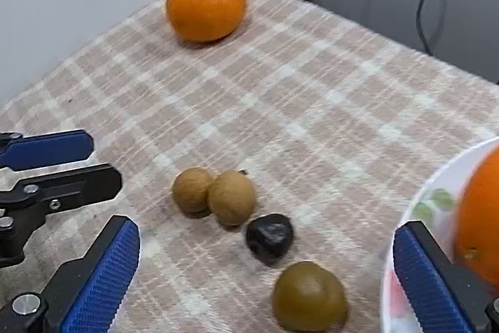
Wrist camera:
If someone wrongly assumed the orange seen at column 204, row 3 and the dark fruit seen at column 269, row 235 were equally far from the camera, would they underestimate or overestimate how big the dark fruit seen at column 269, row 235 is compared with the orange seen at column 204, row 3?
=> overestimate
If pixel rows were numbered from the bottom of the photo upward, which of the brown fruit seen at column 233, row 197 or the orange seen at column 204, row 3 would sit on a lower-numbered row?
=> the brown fruit
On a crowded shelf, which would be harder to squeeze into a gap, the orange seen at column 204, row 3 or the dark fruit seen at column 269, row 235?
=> the orange
